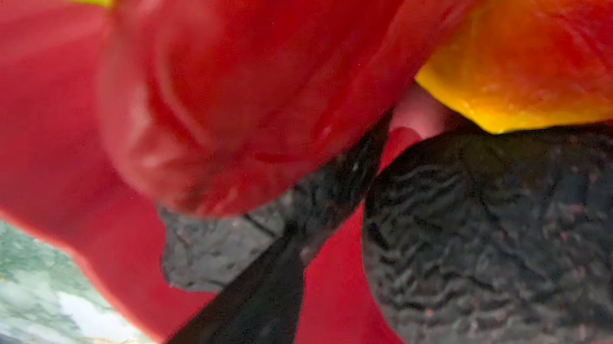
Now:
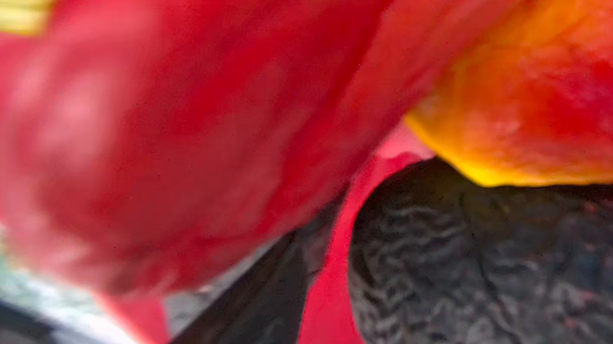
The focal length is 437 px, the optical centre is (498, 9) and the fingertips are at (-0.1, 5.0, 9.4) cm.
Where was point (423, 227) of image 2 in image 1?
[429, 182]
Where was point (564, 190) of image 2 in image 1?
[559, 130]
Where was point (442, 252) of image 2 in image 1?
[447, 199]
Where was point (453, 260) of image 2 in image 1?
[458, 203]
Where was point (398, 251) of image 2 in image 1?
[408, 209]
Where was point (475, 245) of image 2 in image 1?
[475, 186]
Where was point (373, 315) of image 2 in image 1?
[389, 275]
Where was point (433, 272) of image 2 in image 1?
[441, 218]
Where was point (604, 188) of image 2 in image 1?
[594, 126]
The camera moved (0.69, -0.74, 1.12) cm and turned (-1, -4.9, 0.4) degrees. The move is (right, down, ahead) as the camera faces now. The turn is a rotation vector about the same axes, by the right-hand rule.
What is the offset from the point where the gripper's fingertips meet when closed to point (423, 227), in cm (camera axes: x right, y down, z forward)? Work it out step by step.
In image 1: (429, 182)
Lens distortion: small
With the camera's turn undone = (429, 182) rotated by (1, 4.9, -0.4) degrees = (468, 172)
Parallax in y = 172 − 227 = -55 px
Pixels from centre = 172 − 9 = 163 px
Depth = (focal length × move down − pixels from centre × move ahead) / parallax = (437 × (-0.74) − 163 × 1.12) / (-55) = (-323.38 − 182.56) / (-55) = -505.94 / (-55) = 9.2 cm
Right of the camera ≈ -1.6 cm
Down from the camera ≈ 4.3 cm
Offset = (right, down, depth) − fingertips = (-1.6, 4.3, 9.2) − (-0.1, 5.0, 9.4) = (-1.5, -0.7, -0.2) cm
If I closed now, would that point be between the fingertips? yes
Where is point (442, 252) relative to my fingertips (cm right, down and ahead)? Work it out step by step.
In image 1: (447, 199)
Lens distortion: small
With the camera's turn undone = (447, 199) rotated by (1, 4.9, -0.4) degrees = (486, 189)
Parallax in y = 189 − 252 = -63 px
Pixels from centre = 189 − 9 = 180 px
Depth = (focal length × move down − pixels from centre × move ahead) / parallax = (437 × (-0.74) − 180 × 1.12) / (-63) = (-323.38 − 201.6) / (-63) = -524.98 / (-63) = 8.3 cm
Right of the camera ≈ -1.1 cm
Down from the camera ≈ 4.4 cm
Offset = (right, down, depth) − fingertips = (-1.1, 4.4, 8.3) − (-0.1, 5.0, 9.4) = (-1.0, -0.6, -1.1) cm
If I closed now, would that point be between the fingertips? maybe
